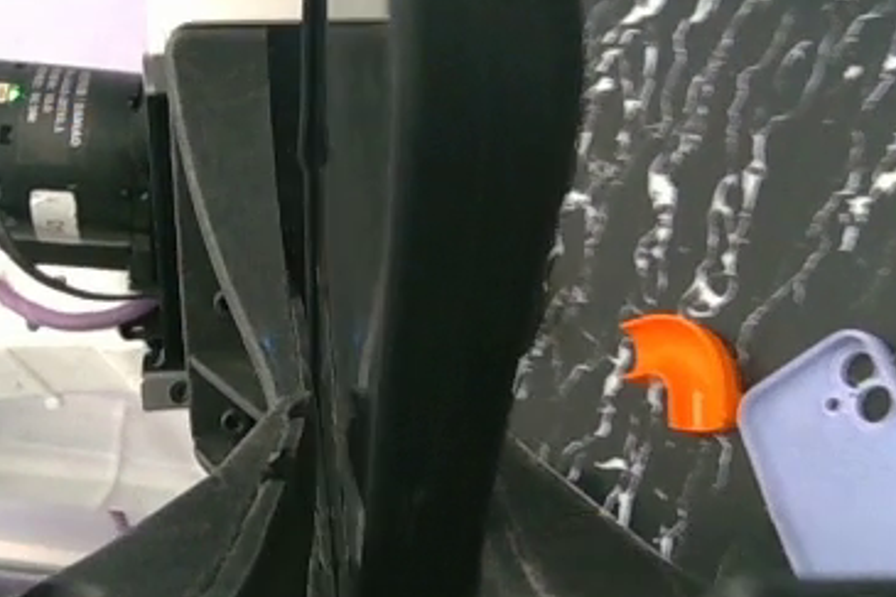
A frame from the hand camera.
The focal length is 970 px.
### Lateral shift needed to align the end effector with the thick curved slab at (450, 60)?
0.005 m right

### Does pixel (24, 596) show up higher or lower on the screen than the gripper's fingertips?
lower

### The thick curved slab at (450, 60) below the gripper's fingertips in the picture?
no

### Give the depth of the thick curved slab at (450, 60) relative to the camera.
0.058 m

